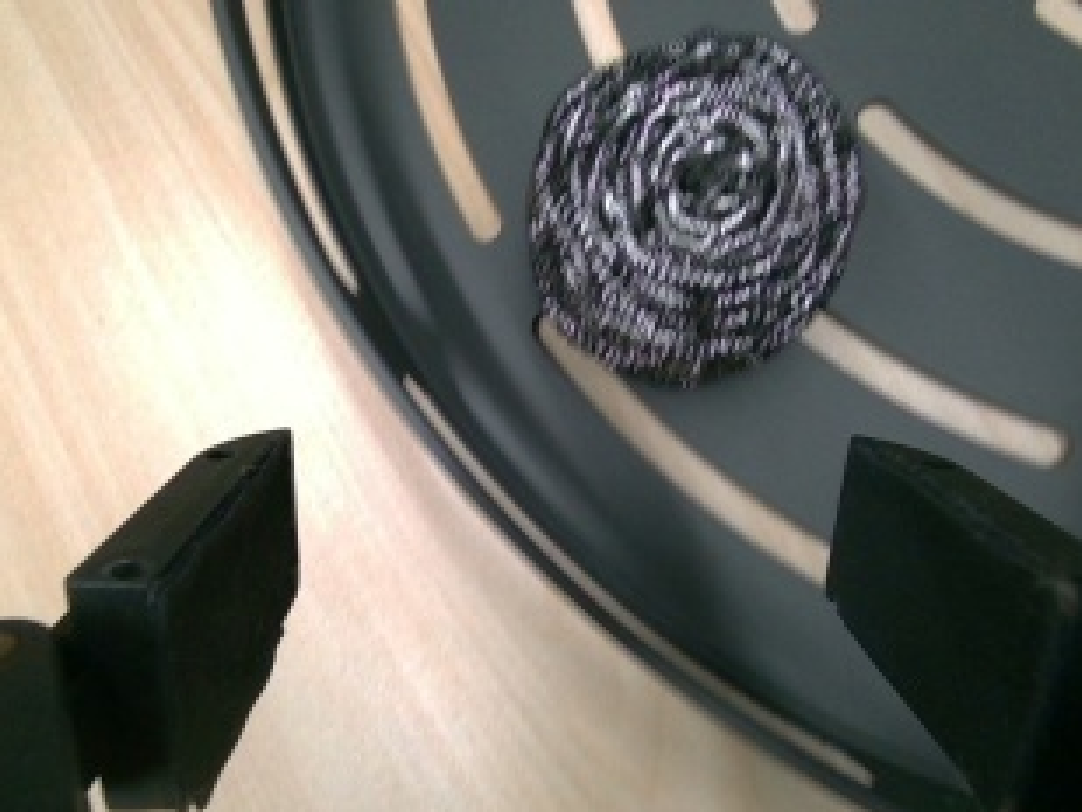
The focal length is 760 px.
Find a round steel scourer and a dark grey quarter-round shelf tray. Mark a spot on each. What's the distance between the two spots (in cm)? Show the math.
Round steel scourer: pixel (698, 162), depth ≈ 12.7 cm
Dark grey quarter-round shelf tray: pixel (1076, 344), depth ≈ 15.1 cm
Offset across the image ≈ 8.7 cm
Depth offset = 15.1 − 12.7 = 2.4 cm
Distance = √(offset across the image² + depth offset²) = √(8.7² + 2.4²) = 9.0 cm
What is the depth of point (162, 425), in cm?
18.5
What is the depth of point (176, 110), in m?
0.187
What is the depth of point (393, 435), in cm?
17.5
